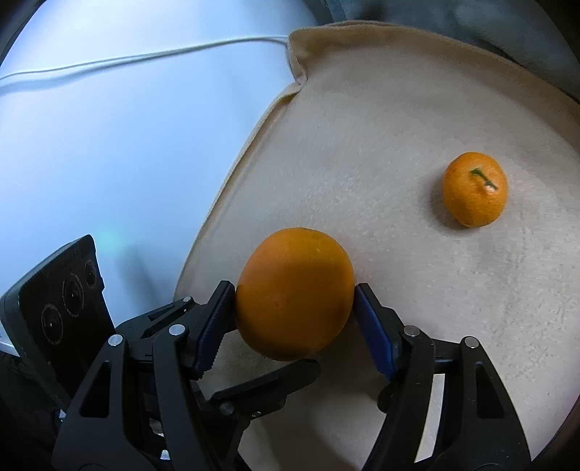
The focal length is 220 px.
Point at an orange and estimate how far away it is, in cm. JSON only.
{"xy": [294, 293], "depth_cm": 9.3}
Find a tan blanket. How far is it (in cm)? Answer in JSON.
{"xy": [349, 156], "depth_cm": 14.3}
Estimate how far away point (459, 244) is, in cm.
9.2
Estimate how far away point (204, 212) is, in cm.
23.0
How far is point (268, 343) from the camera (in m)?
0.10
